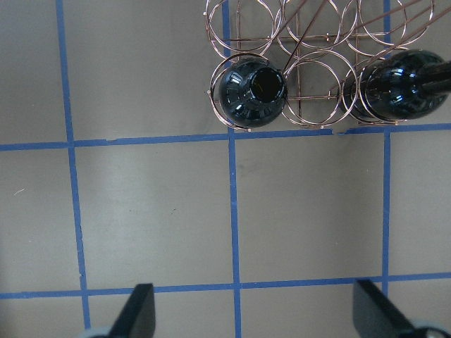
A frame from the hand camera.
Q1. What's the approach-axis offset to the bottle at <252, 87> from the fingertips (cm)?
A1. about 8.7cm

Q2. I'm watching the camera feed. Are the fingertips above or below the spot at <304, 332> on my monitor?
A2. above

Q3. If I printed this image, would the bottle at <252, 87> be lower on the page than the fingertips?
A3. no

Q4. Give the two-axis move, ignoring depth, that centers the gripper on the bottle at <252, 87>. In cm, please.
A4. 0.6cm to the right / 11.0cm up

